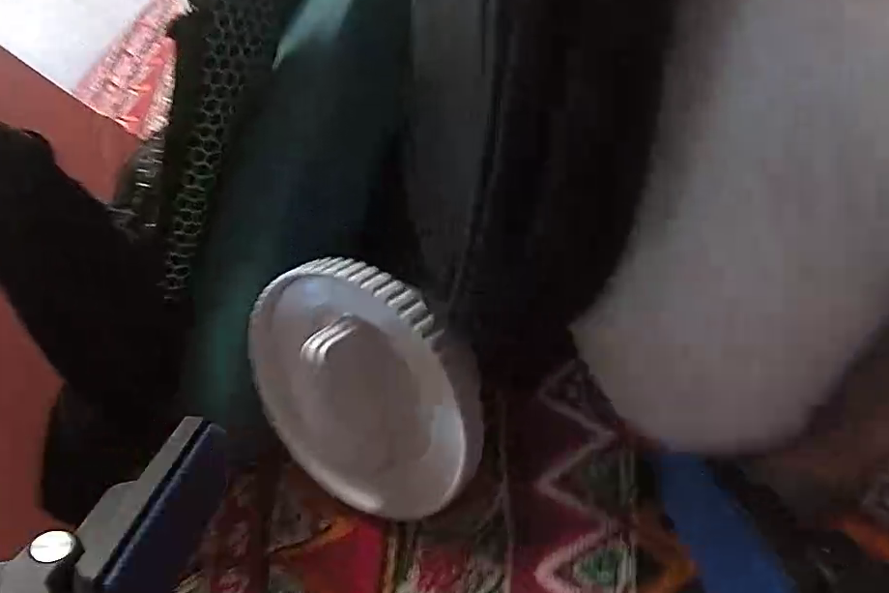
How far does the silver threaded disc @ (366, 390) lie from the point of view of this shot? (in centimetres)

12

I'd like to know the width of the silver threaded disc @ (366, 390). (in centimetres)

6

